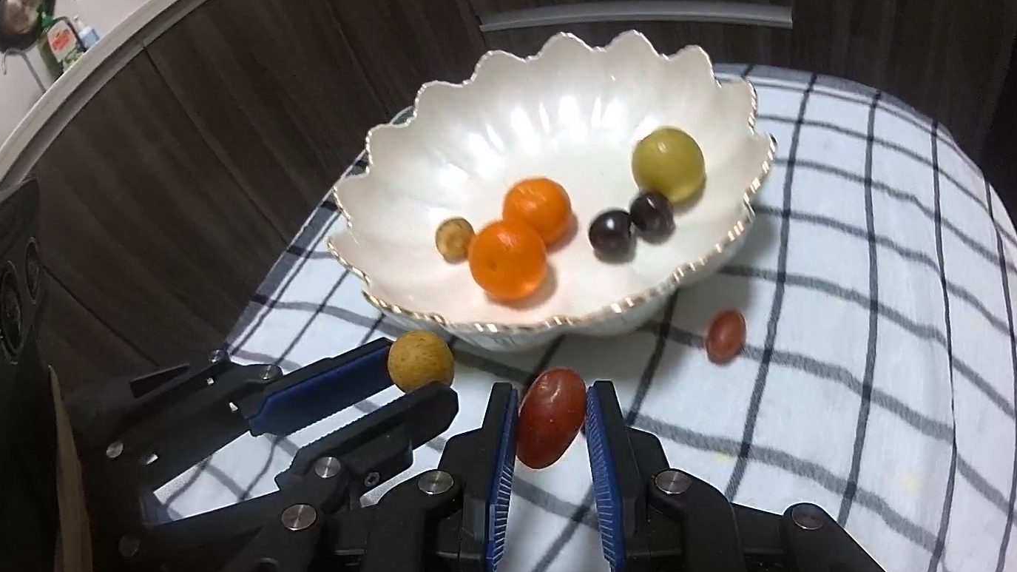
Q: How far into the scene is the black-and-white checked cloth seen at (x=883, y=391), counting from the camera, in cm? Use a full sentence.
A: The distance between the lens and the black-and-white checked cloth seen at (x=883, y=391) is 18.0 cm.
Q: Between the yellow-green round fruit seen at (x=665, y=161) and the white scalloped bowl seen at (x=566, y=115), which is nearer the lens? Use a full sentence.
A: Of the white scalloped bowl seen at (x=566, y=115) and the yellow-green round fruit seen at (x=665, y=161), the shallower in depth is the yellow-green round fruit.
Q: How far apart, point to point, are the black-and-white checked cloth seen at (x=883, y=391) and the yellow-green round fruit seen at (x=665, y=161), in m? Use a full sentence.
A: The distance separating the black-and-white checked cloth seen at (x=883, y=391) and the yellow-green round fruit seen at (x=665, y=161) is roughly 0.180 m.
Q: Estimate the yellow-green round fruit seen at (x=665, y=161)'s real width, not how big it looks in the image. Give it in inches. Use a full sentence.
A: The breadth of the yellow-green round fruit seen at (x=665, y=161) is about 1.9 in.
